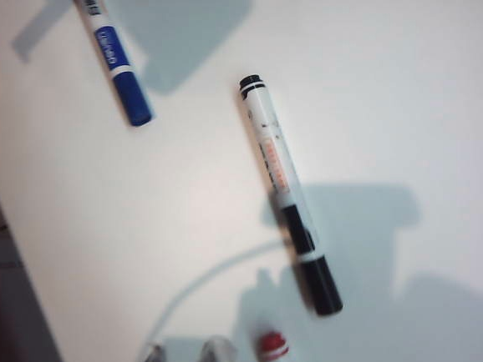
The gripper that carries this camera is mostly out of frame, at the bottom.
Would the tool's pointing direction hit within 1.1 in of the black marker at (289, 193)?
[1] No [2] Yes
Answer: [1]
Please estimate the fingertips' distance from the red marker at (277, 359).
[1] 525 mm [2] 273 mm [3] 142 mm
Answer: [3]
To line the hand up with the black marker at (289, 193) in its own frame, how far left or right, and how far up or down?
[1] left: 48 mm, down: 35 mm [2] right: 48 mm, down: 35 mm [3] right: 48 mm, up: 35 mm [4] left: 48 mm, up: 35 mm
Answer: [2]
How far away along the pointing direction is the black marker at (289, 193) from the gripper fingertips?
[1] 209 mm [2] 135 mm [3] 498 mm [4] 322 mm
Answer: [2]
